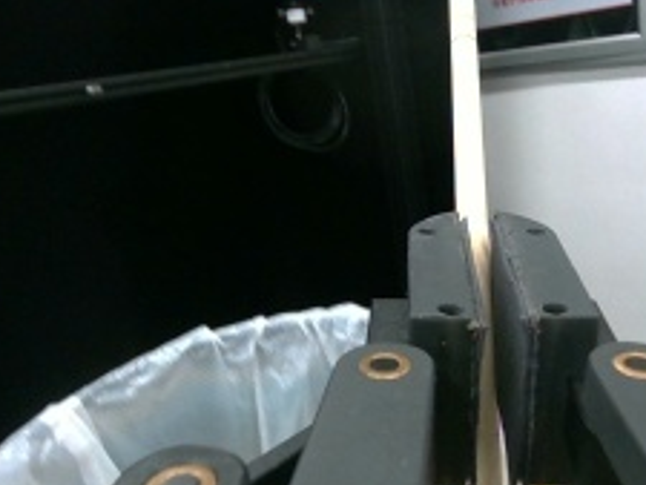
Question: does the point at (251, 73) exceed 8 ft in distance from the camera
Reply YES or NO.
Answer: NO

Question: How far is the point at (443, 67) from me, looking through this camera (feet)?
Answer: about 4.7 ft

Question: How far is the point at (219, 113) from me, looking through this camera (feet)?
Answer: about 4.7 ft

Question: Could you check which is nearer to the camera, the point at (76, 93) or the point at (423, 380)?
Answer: the point at (423, 380)

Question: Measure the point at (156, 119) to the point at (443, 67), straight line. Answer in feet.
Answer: about 2.1 ft

